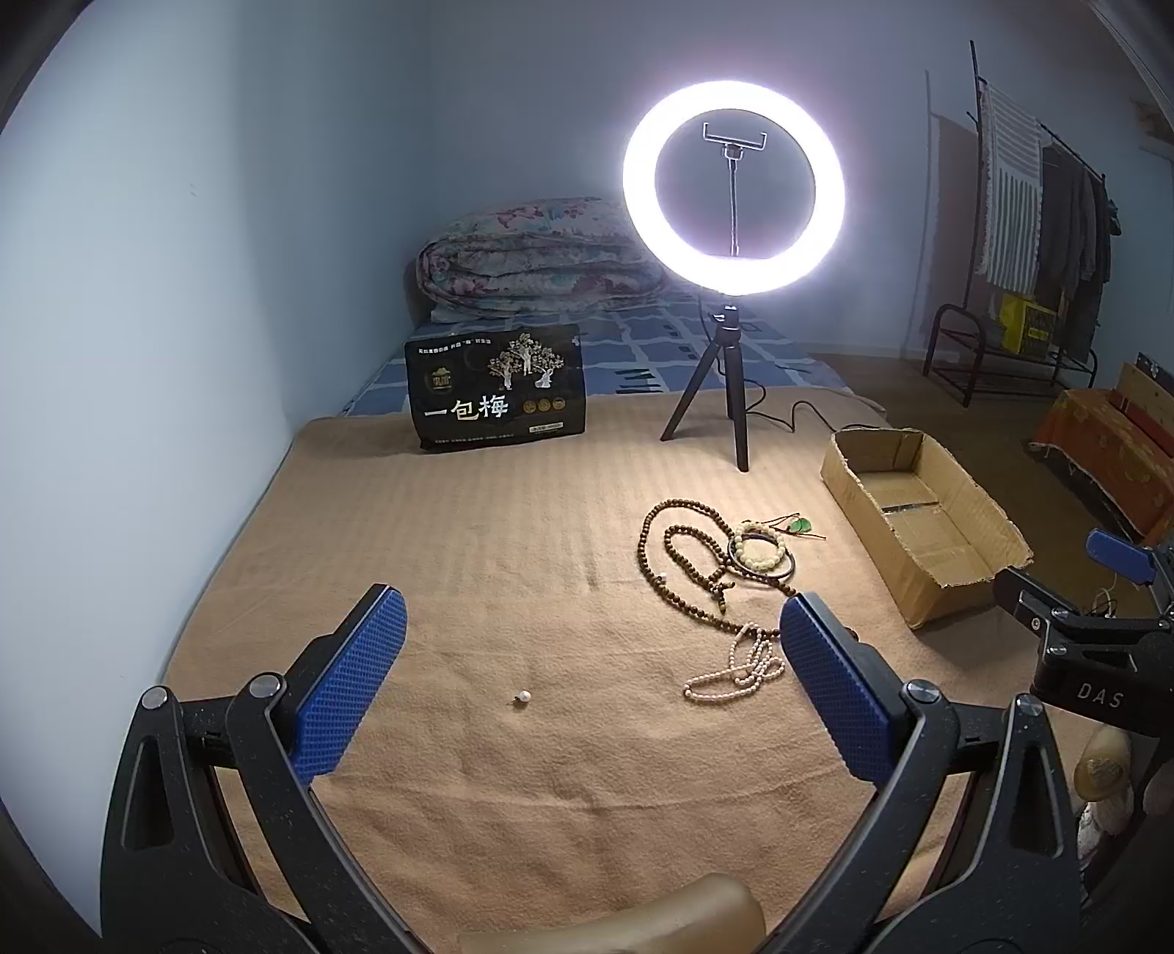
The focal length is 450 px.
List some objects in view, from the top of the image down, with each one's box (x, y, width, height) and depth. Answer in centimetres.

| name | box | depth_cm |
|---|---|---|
| ring light | [623, 81, 222, 215] | 47.7 |
| black package | [405, 324, 181, 126] | 58.8 |
| cardboard box | [821, 429, 211, 199] | 39.8 |

